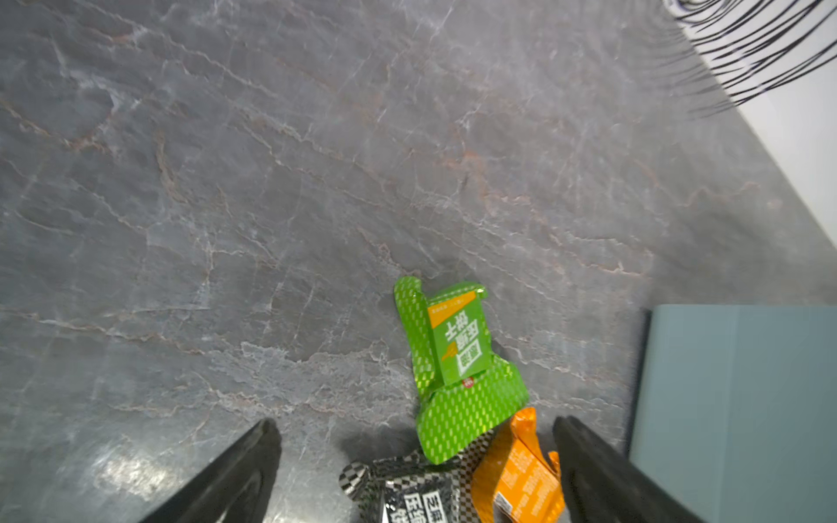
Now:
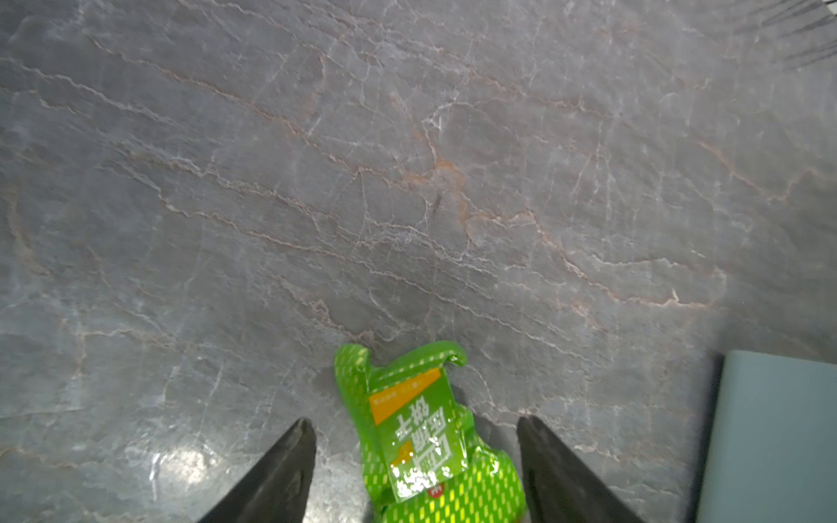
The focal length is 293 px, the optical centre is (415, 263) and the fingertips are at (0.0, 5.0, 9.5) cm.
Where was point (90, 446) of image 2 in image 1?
[214, 338]
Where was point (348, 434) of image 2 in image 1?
[403, 345]
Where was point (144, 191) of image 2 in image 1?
[259, 147]
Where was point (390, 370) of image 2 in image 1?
[437, 296]
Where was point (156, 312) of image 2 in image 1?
[266, 240]
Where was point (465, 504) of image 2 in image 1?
[488, 393]
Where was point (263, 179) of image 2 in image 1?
[345, 149]
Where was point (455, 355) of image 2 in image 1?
[481, 288]
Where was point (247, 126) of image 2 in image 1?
[334, 109]
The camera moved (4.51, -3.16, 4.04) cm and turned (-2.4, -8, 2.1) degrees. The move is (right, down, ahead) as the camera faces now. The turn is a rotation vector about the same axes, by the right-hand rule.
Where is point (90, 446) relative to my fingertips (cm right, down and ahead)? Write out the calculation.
In image 1: (214, 338)
Lens distortion: small
Without the rotation = (214, 338) rotated by (2.4, 8, -2.1) degrees = (273, 326)
Shift in x = 273 - 90 = 183 px
Pixels from centre = 273 - 415 = -142 px
Depth = (focal length * move right - pixels from centre * move ahead) / shift = (293 * 4.51 - (-142) * 4.04) / 183 = (1321.43 - (-573.68)) / 183 = 1895.11 / 183 = 10.4 cm
Right of the camera ≈ -11.6 cm
Down from the camera ≈ 6.1 cm
From the fingertips = (right, down, depth) - fingertips = (-11.6, 6.1, 10.4) - (0.0, 5.0, 9.5) = (-11.6, 1.1, 0.9) cm
If I closed now, would that point be between the fingertips? no
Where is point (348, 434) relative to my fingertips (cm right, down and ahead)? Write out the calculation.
In image 1: (403, 345)
Lens distortion: small
Without the rotation = (403, 345) rotated by (2.4, 8, -2.1) degrees = (447, 332)
Shift in y = 332 - 434 = -102 px
Pixels from centre = 332 - 263 = 69 px
Depth = (focal length * move down - pixels from centre * move ahead) / shift = (293 * (-3.16) - 69 * 4.04) / (-102) = (-925.88 - 278.76) / (-102) = -1204.64 / (-102) = 11.8 cm
Right of the camera ≈ -2.7 cm
Down from the camera ≈ 6.4 cm
From the fingertips = (right, down, depth) - fingertips = (-2.7, 6.4, 11.8) - (0.0, 5.0, 9.5) = (-2.7, 1.4, 2.3) cm
If I closed now, would that point be between the fingertips? no
